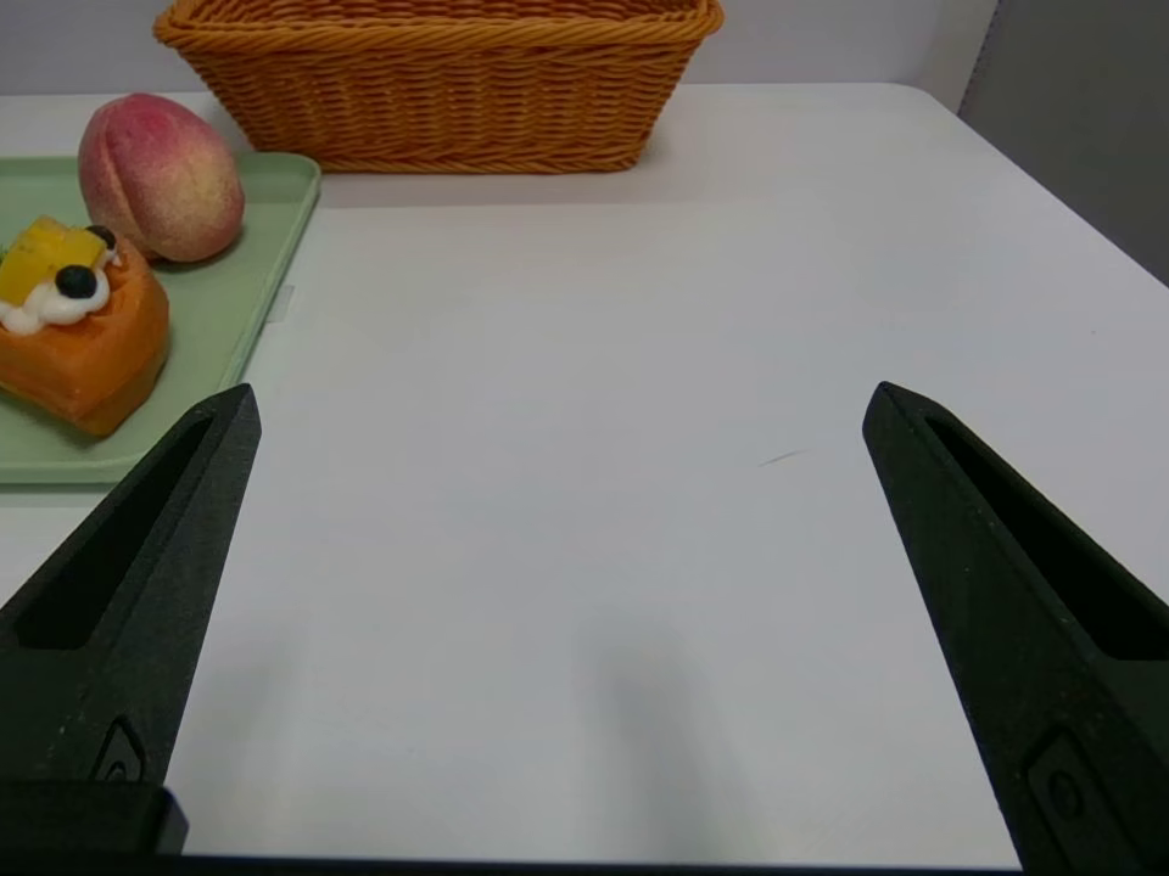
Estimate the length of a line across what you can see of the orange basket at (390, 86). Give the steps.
Actual size ≈ 24.7 cm
Edges: (207, 86), (674, 86)
Size in pixels = 674 - 207 = 467 px
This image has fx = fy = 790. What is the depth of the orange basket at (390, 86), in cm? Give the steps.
Distance = focal length · actual size / size in pixels = 790 · 24.7 / 467 = 41.8 cm
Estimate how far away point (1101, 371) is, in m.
0.309
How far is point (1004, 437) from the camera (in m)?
0.282
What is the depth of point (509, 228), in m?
0.411
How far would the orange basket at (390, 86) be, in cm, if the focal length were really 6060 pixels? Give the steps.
Distance = focal length · actual size / size in pixels = 6060 · 24.7 / 467 = 320.5 cm
